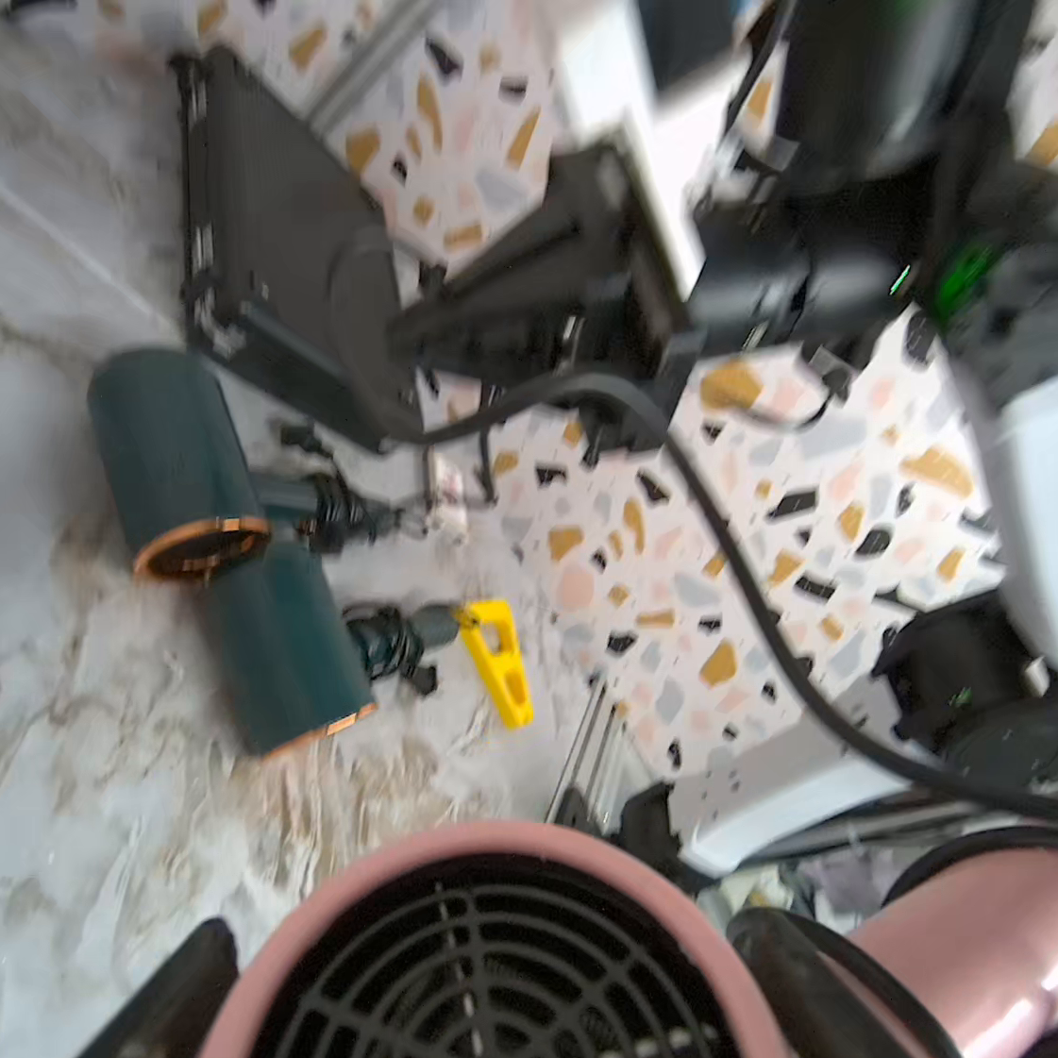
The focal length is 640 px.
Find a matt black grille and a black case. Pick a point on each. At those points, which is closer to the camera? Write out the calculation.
Matt black grille: at (494, 1000), depth ≈ 7.4 cm
Black case: at (273, 202), depth ≈ 50.6 cm
Compare the depths: 7.4 < 50.6
Answer: matt black grille
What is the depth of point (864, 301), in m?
0.25
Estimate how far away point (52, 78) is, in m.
0.44
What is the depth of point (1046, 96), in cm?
56.5
